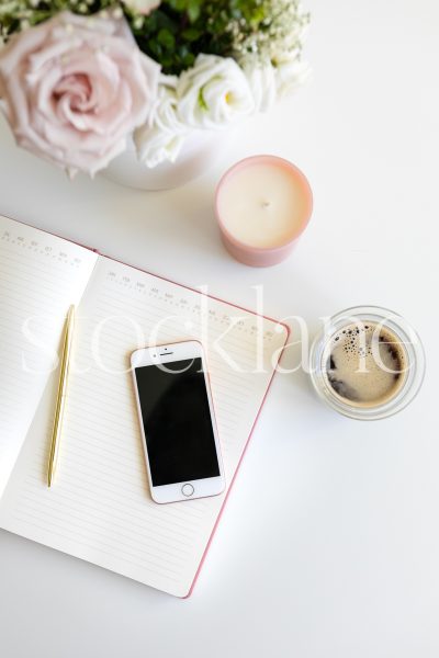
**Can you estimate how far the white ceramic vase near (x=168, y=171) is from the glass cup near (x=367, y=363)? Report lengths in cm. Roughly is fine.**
23 centimetres.

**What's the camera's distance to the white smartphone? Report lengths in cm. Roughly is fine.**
87 centimetres.

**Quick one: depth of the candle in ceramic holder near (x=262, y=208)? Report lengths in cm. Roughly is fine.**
85 centimetres.

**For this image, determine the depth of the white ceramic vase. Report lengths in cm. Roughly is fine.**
84 centimetres.

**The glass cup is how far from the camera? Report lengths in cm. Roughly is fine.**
86 centimetres.

